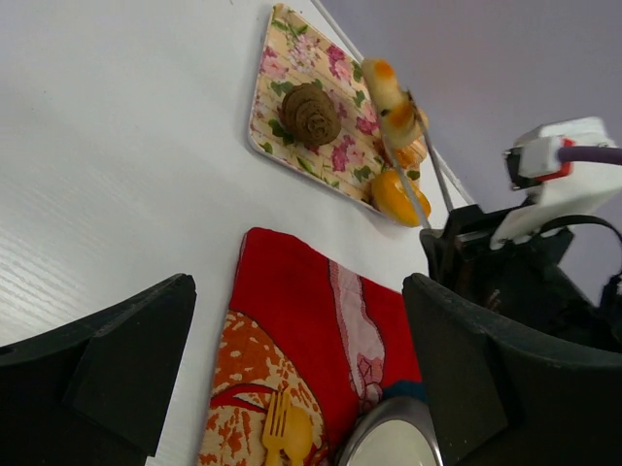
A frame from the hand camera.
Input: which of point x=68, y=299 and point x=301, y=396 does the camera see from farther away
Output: Point x=301, y=396 is further away.
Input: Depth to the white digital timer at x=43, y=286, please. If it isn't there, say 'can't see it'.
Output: can't see it
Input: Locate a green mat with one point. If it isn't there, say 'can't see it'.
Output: can't see it
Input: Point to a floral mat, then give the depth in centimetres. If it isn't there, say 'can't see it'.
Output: x=282, y=58, 45.8 cm
